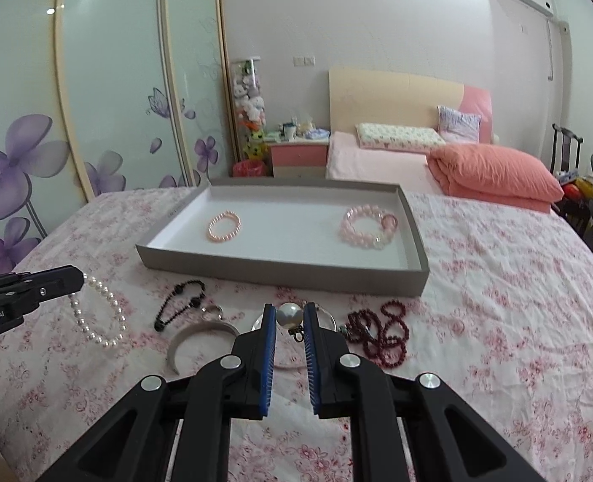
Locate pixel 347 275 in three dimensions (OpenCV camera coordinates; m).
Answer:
(0.046, 0.031, 0.232)

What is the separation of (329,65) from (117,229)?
2103mm

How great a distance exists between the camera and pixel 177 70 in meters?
1.27

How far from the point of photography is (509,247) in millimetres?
285

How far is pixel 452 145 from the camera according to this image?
3.661 feet

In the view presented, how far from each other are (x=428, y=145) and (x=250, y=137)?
1408 mm

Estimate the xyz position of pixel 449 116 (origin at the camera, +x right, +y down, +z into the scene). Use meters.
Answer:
(1.244, -1.009, 1.668)

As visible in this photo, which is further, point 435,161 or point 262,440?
point 435,161

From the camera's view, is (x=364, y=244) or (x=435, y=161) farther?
(x=435, y=161)

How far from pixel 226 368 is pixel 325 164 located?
1996 mm

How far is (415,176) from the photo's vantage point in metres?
1.28

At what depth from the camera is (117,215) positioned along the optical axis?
0.43m

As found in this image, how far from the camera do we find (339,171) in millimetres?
1365

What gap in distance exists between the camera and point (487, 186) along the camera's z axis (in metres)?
0.91

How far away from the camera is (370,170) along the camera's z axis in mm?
1362

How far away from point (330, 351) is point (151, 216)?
17.31 inches

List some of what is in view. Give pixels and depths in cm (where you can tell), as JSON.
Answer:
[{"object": "white pearl bracelet", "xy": [99, 314]}, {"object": "floral bedspread", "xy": [501, 301], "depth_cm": 21.3}]

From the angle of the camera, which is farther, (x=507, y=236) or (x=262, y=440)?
(x=507, y=236)
